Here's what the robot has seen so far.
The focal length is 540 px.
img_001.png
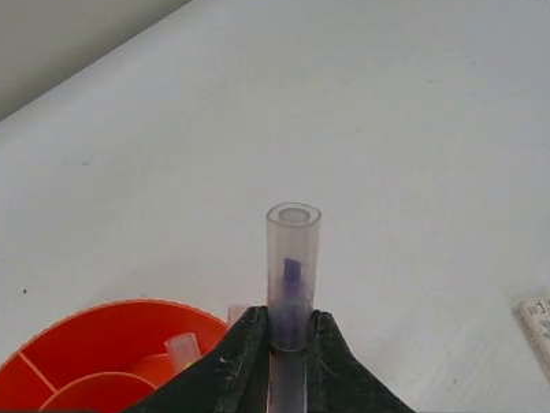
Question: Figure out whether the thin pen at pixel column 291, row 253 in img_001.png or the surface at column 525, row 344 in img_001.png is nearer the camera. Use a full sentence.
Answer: Between the surface at column 525, row 344 in img_001.png and the thin pen at pixel column 291, row 253 in img_001.png, the one closer to the camera is the thin pen at pixel column 291, row 253 in img_001.png.

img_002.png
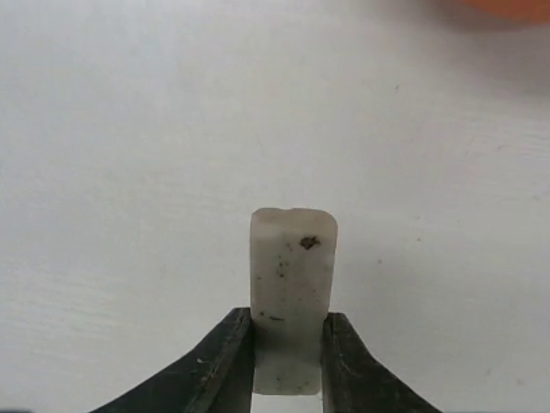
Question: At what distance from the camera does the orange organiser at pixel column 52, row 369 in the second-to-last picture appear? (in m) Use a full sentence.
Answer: The orange organiser at pixel column 52, row 369 in the second-to-last picture appears at a camera distance of 0.257 meters.

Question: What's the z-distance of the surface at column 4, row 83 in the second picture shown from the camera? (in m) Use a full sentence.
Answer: The camera sees the surface at column 4, row 83 in the second picture shown at a depth of 0.239 meters.

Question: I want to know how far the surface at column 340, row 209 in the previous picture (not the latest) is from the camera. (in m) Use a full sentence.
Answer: The picture puts the surface at column 340, row 209 in the previous picture (not the latest) at a depth of 0.399 meters.

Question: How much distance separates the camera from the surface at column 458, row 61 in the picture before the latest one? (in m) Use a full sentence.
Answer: Relative to the camera, the surface at column 458, row 61 in the picture before the latest one sits at a depth of 0.485 meters.

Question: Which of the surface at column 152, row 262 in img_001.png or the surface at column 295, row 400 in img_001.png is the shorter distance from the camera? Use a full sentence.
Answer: Out of the surface at column 152, row 262 in img_001.png and the surface at column 295, row 400 in img_001.png, closest to the camera is the surface at column 295, row 400 in img_001.png.

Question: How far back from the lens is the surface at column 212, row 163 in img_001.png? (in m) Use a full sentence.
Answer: The depth at the surface at column 212, row 163 in img_001.png is 0.431 meters.

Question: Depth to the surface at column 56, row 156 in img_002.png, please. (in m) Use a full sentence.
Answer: The camera is separated from the surface at column 56, row 156 in img_002.png by 0.243 meters.

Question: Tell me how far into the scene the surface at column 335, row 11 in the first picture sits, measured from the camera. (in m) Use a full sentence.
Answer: The depth of the surface at column 335, row 11 in the first picture is 0.532 meters.

